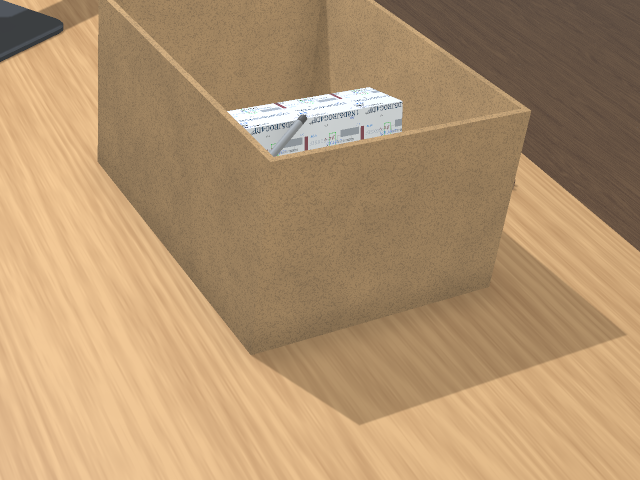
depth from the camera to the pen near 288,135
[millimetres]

1155 mm

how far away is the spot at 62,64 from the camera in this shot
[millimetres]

1606 mm

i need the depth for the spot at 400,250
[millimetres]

1156 mm

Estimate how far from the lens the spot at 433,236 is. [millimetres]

1171 mm

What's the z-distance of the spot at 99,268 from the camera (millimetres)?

1215 mm

